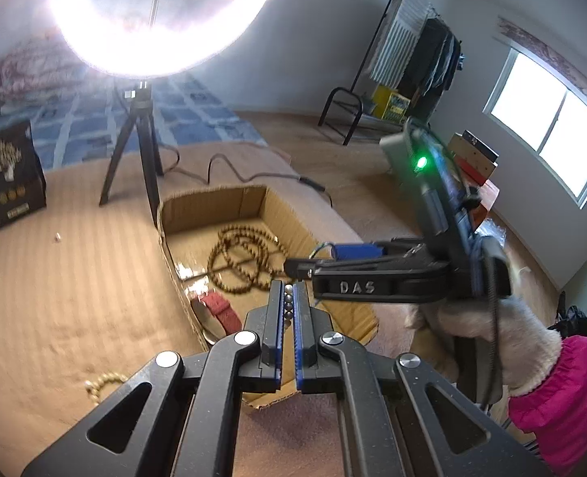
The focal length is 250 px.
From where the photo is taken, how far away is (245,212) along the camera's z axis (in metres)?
0.373

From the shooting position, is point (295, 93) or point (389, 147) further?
point (295, 93)

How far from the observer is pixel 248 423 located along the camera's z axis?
0.193 m

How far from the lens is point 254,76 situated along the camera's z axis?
1.459 meters

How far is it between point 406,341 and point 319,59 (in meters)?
2.000

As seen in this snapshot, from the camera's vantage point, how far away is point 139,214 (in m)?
0.325

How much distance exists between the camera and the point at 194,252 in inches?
12.06

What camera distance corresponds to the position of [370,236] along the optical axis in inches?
40.52

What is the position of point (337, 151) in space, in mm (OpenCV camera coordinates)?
(298, -577, 1578)

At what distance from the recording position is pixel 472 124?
2.018 meters

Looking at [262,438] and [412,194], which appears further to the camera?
[262,438]

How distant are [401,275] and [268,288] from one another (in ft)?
0.676

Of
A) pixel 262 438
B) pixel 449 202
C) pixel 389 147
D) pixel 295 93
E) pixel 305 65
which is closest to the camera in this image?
pixel 449 202

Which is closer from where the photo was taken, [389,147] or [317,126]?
[389,147]

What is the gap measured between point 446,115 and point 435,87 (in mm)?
699

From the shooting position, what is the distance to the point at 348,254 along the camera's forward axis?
9.86 inches

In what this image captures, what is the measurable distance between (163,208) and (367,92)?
2.044 m

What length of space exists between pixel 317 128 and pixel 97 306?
1.853 meters

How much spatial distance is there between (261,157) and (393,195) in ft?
3.542

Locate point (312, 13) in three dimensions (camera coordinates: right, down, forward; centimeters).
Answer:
(14.9, -158.8, 123.0)

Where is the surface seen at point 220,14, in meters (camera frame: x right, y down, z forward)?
(-0.080, -0.251, 0.187)

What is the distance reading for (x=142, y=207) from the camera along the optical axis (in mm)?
337

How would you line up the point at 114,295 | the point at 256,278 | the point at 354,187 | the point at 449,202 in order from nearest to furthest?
1. the point at 449,202
2. the point at 114,295
3. the point at 256,278
4. the point at 354,187
